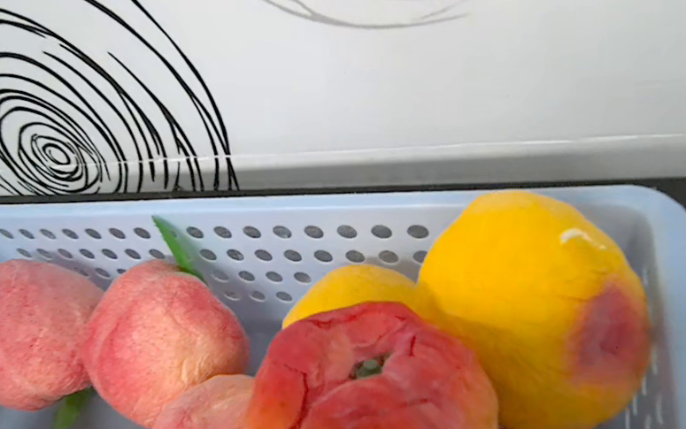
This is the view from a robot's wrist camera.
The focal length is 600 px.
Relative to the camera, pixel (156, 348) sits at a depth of 24.0 cm.
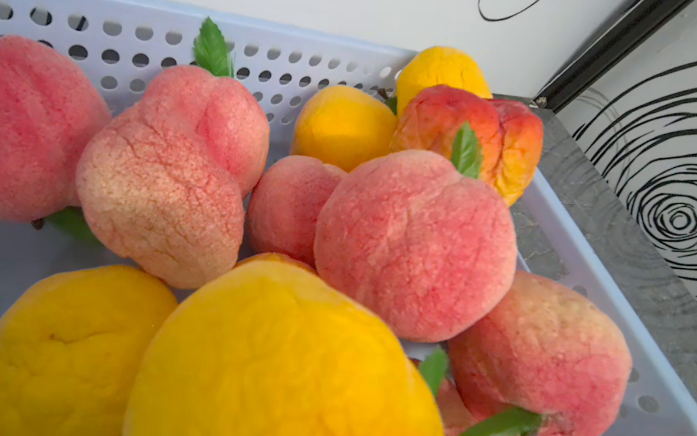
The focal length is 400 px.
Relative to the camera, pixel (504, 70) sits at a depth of 57.2 cm.
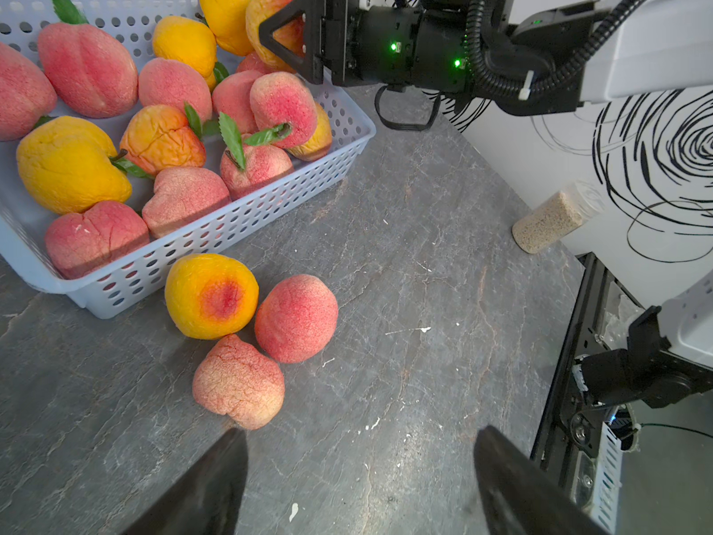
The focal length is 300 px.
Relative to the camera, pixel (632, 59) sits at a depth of 20.7 cm.
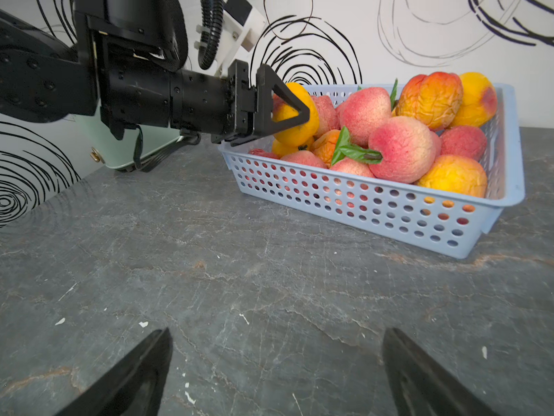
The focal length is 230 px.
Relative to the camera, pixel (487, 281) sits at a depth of 22.3 cm.
